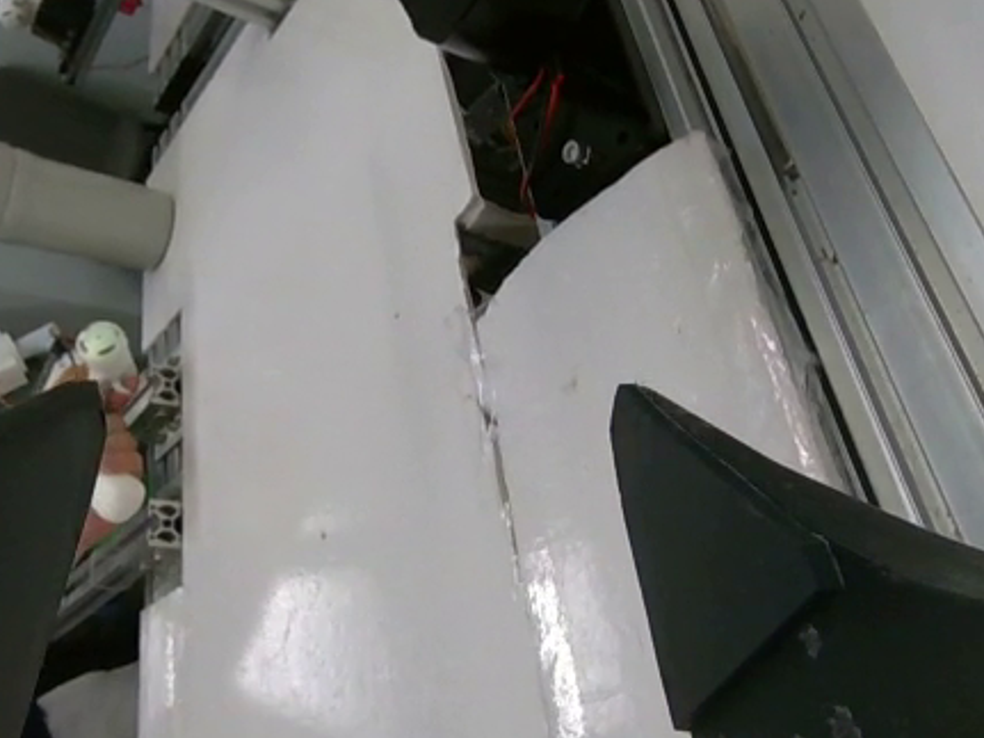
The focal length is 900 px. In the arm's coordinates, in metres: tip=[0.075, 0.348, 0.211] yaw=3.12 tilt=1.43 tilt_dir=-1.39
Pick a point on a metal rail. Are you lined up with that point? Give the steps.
Metal rail: pixel (825, 183)
Spot straight below the gripper: (945, 530)
Offset right in the picture ~ -0.009 m
Offset up in the picture ~ 0.118 m
Picture right, in the arm's axes = (cos(yaw), sin(yaw)) = (cos(3.12), sin(3.12)) = (-1.000, 0.022)
Picture up, in the arm's axes = (-sin(yaw), cos(yaw)) = (-0.022, -1.000)
Move = offset right * picture right + offset up * picture up = -0.009 * (-1.000, 0.022) + 0.118 * (-0.022, -1.000) = (0.006, -0.118) m
Goal = tip + move = (0.075, 0.348) + (0.006, -0.118) = (0.081, 0.230) m
Distance to move = sqrt(0.006**2 + (-0.118)**2) = 0.118 m
Lined up (within 0.02 m)? 0.118 >= 0.02, so no
